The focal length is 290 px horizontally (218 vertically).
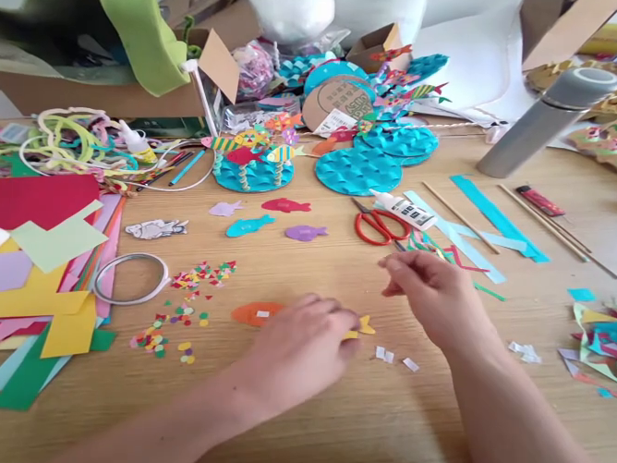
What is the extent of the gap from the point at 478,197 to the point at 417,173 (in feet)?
0.363

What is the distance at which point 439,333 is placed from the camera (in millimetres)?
252

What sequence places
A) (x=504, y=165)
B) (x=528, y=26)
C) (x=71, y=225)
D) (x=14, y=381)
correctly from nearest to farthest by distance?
(x=14, y=381), (x=71, y=225), (x=504, y=165), (x=528, y=26)

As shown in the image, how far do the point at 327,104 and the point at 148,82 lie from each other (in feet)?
1.131

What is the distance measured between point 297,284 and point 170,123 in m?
0.494

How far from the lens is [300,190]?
0.479 metres

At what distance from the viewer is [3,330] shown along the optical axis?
1.002 ft

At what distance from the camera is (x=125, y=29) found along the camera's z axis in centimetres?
28.4

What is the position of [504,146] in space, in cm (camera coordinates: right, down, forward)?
(31.7, -18.6, 49.4)

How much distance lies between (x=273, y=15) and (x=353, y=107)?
1.070 ft

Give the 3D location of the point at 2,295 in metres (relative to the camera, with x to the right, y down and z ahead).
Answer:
(-0.369, 0.103, 0.322)

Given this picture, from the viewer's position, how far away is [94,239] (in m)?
0.387

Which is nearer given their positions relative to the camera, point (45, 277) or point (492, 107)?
point (45, 277)

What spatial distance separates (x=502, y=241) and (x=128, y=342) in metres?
0.515

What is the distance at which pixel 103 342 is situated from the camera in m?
0.309

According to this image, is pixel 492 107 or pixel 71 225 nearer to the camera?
pixel 71 225

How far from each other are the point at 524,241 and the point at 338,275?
0.282m

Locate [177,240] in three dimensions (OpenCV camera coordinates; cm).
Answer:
(-18.9, 1.7, 40.0)

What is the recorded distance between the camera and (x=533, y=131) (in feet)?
1.511

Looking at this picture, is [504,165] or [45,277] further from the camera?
[504,165]

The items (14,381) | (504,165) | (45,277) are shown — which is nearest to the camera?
(14,381)

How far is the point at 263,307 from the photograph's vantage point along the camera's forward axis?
353mm

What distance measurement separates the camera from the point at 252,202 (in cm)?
45.6
